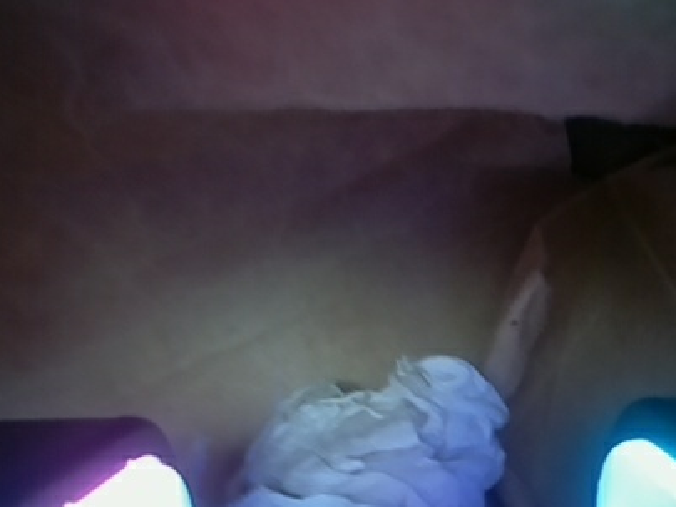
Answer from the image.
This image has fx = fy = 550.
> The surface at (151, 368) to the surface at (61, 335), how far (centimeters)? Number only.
1.9
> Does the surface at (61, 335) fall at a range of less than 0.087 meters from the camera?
no
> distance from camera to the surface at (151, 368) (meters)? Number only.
0.109
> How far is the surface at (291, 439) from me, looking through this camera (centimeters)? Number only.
8.0
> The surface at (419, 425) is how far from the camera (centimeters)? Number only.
7.6
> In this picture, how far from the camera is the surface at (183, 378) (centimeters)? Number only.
10.9
